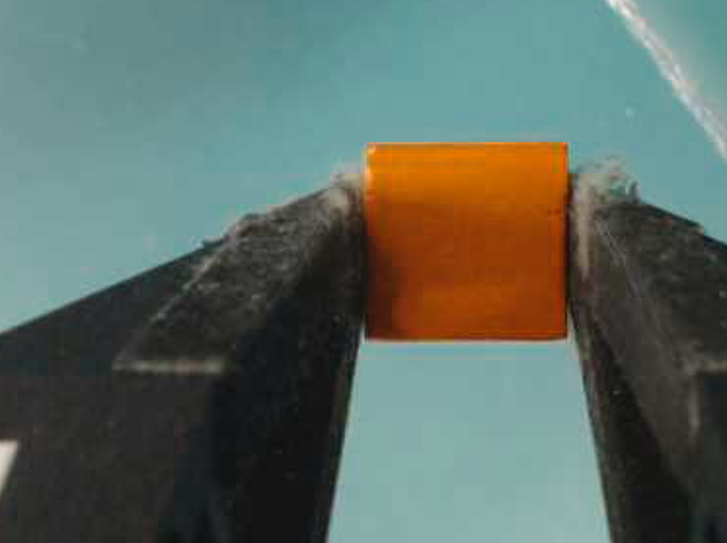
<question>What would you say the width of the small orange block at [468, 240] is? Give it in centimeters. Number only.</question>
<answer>2.2</answer>
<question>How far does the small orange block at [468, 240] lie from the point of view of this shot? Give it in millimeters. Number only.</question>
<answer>142</answer>
